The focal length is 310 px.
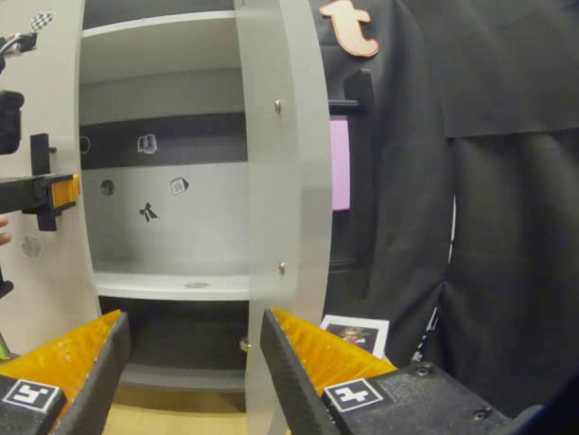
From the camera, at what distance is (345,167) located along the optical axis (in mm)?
899

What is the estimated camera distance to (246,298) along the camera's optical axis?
1.383 feet

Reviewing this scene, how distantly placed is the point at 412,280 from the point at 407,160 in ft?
1.613

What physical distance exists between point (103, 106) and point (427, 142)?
100.2 cm

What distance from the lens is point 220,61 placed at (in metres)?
0.516

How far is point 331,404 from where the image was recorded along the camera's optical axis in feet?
0.244

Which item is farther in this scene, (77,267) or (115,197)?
(115,197)

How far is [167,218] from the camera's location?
650mm

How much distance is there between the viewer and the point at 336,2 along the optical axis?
0.815 meters

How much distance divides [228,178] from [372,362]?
601 millimetres

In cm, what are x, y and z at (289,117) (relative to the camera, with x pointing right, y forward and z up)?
(0.2, 13.6, 5.2)

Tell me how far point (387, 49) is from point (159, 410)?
130.6cm

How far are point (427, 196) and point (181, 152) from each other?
833 millimetres

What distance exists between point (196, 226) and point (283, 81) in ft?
1.901

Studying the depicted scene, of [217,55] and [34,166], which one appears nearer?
[34,166]

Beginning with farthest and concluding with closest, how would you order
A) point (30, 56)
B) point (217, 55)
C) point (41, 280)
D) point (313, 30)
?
point (217, 55) → point (41, 280) → point (30, 56) → point (313, 30)

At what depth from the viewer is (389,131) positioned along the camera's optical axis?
0.929 metres

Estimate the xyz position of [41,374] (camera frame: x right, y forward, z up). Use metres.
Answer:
(-0.078, 0.066, -0.067)

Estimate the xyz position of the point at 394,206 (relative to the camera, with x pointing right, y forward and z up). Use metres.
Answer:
(0.356, 0.984, 0.036)

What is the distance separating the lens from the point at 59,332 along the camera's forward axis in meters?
0.380

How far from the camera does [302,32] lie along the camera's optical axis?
4.43 inches

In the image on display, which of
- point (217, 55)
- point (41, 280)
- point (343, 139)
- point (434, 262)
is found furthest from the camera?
point (434, 262)

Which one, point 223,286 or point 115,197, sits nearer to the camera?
point 223,286
